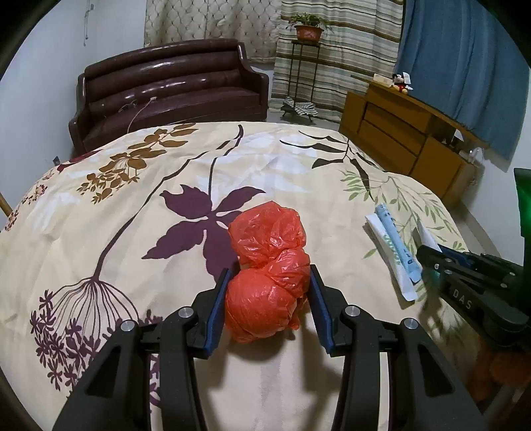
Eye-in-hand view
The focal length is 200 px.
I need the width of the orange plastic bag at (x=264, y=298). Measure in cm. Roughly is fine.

4 cm

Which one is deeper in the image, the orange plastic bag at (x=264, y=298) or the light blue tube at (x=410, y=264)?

the light blue tube

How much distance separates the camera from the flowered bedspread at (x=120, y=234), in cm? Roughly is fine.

15 cm

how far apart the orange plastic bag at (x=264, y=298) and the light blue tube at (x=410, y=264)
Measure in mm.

147 mm

